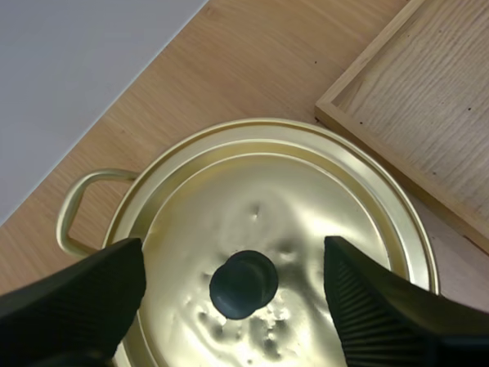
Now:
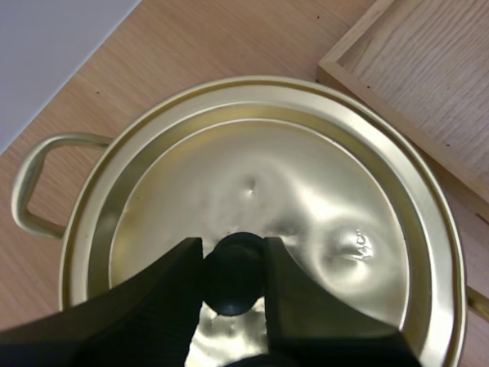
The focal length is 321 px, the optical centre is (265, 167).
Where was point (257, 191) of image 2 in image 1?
[261, 216]
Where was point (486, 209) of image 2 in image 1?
[470, 231]
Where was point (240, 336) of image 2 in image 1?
[245, 341]
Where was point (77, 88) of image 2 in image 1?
[105, 127]
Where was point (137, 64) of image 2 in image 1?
[158, 105]
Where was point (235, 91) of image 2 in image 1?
[242, 131]
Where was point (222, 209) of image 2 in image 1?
[232, 232]
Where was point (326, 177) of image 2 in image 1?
[320, 204]
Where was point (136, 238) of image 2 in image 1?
[157, 258]
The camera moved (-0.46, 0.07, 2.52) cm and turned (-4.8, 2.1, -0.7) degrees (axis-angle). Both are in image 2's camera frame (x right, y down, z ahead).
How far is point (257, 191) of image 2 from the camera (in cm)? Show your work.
Match in image 1: (261, 216)
Lens distortion: small
Without the rotation = (261, 216) rotated by (4.8, -2.1, 0.7) degrees = (249, 189)
Disparity in x = 249 − 257 = -8 px, too small to triangulate
Depth ≈ 13.9 cm
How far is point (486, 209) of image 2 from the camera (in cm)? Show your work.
Match in image 1: (470, 231)
Lens distortion: small
Without the rotation = (470, 231) rotated by (4.8, -2.1, 0.7) degrees = (451, 205)
Disparity in x = 451 − 486 = -35 px
Pixels from centre = 451 − 265 = 186 px
Depth = (focal length × move right − pixels from centre × move ahead) ÷ disparity = (321 × (-0.46) − 186 × 2.52) ÷ (-35) = (-147.66 − 468.72) ÷ (-35) = -616.38 ÷ (-35) = 17.6 cm
